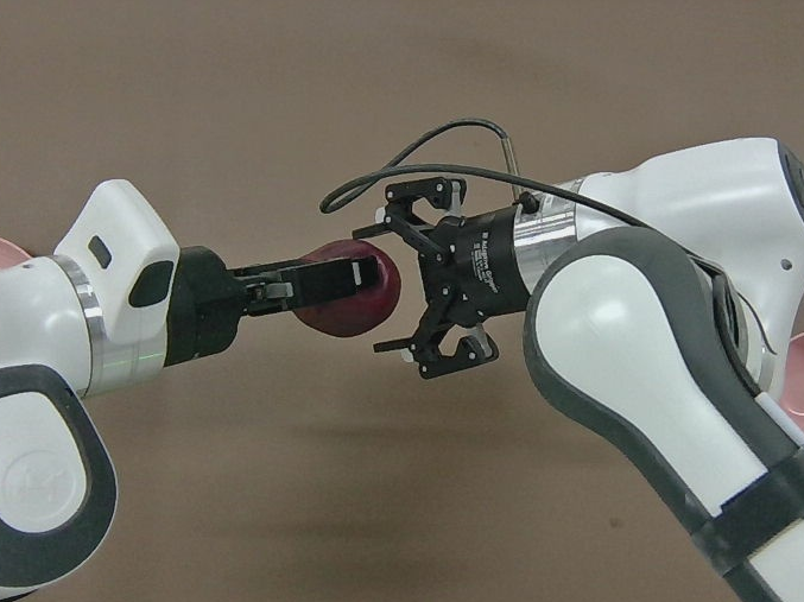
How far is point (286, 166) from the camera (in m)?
0.896
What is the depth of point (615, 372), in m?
0.380
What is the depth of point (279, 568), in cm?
83.8
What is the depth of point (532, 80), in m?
0.912
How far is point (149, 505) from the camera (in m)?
0.847
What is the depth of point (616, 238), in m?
0.406
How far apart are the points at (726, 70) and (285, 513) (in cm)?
68.7
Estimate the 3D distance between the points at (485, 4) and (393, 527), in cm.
58.8
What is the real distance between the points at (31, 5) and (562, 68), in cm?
61.0
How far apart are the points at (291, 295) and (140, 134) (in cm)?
46.9
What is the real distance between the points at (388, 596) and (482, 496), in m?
0.139
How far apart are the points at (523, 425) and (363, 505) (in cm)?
18.6
